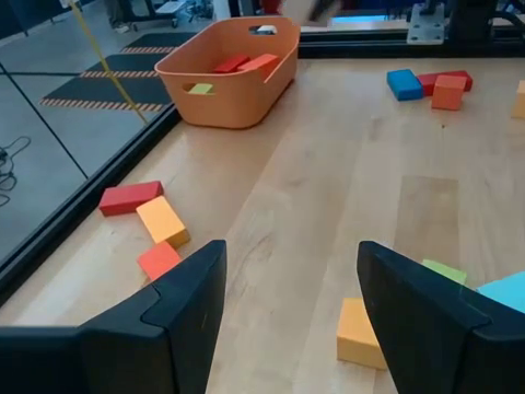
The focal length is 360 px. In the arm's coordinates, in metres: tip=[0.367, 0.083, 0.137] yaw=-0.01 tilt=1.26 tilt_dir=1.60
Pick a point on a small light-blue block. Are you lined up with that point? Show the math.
Small light-blue block: at (404, 83)
Spot straight below the gripper: below the picture
Error right in the picture ~ 0.159 m
Error up in the picture ~ 0.366 m
Picture right, in the arm's axes = (cos(yaw), sin(yaw)) = (cos(-0.01), sin(-0.01)) = (1.000, -0.010)
Picture up, in the arm's axes = (-sin(yaw), cos(yaw)) = (0.010, 1.000)
Move = error right * picture right + error up * picture up = 0.159 * (1.000, -0.010) + 0.366 * (0.010, 1.000) = (0.163, 0.364) m
Target = tip + move = (0.367, 0.083) + (0.163, 0.364) = (0.530, 0.447) m
Length of the move = sqrt(0.163**2 + 0.364**2) = 0.399 m
Lined up (within 0.02 m)? 0.399 >= 0.02, so no
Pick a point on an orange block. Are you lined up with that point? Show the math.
Orange block: at (165, 228)
Spot straight below the gripper: below the picture
Error right in the picture ~ -0.112 m
Error up in the picture ~ 0.159 m
Picture right, in the arm's axes = (cos(yaw), sin(yaw)) = (cos(-0.01), sin(-0.01)) = (1.000, -0.010)
Picture up, in the arm's axes = (-sin(yaw), cos(yaw)) = (0.010, 1.000)
Move = error right * picture right + error up * picture up = -0.112 * (1.000, -0.010) + 0.159 * (0.010, 1.000) = (-0.110, 0.160) m
Target = tip + move = (0.367, 0.083) + (-0.110, 0.160) = (0.257, 0.243) m
Length of the move = sqrt((-0.110)**2 + 0.160**2) = 0.194 m
Lined up (within 0.02 m)? 0.194 >= 0.02, so no
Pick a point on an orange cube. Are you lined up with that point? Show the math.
Orange cube: at (450, 83)
Spot straight below the gripper: below the picture
Error right in the picture ~ 0.196 m
Error up in the picture ~ 0.323 m
Picture right, in the arm's axes = (cos(yaw), sin(yaw)) = (cos(-0.01), sin(-0.01)) = (1.000, -0.010)
Picture up, in the arm's axes = (-sin(yaw), cos(yaw)) = (0.010, 1.000)
Move = error right * picture right + error up * picture up = 0.196 * (1.000, -0.010) + 0.323 * (0.010, 1.000) = (0.199, 0.321) m
Target = tip + move = (0.367, 0.083) + (0.199, 0.321) = (0.566, 0.404) m
Length of the move = sqrt(0.199**2 + 0.321**2) = 0.378 m
Lined up (within 0.02 m)? 0.378 >= 0.02, so no
